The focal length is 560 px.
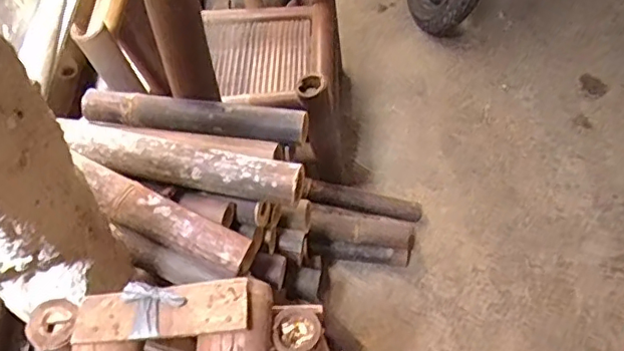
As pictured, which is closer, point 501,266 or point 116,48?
point 116,48

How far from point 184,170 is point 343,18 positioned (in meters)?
1.59

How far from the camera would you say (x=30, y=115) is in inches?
25.38

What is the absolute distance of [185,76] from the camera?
3.592 ft

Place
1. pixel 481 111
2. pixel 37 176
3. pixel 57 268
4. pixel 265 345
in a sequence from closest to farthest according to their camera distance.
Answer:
pixel 265 345 → pixel 37 176 → pixel 57 268 → pixel 481 111

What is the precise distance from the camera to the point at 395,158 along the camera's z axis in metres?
1.87

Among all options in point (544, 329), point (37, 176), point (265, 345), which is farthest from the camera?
point (544, 329)

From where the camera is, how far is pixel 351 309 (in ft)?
5.00

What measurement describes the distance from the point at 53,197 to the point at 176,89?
0.46 metres

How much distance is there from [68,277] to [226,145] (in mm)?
393

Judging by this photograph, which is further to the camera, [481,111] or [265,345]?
[481,111]

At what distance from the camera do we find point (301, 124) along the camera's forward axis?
1.05 m

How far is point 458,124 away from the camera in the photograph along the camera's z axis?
2.01 m

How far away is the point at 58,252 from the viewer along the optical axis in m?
0.72

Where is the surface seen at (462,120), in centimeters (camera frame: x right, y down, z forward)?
(54.2, -19.6, 202.3)

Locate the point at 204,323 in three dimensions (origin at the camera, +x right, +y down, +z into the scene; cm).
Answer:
(-11.0, 15.1, 57.4)

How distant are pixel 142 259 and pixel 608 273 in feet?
4.41

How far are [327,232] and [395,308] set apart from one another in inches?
11.09

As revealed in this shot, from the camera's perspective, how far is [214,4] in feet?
7.46

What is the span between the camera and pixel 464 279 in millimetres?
1645

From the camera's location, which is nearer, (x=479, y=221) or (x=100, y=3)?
(x=100, y=3)

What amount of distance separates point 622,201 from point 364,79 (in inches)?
37.47

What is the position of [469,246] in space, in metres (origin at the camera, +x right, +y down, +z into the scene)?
(0.469, 0.211, 1.685)
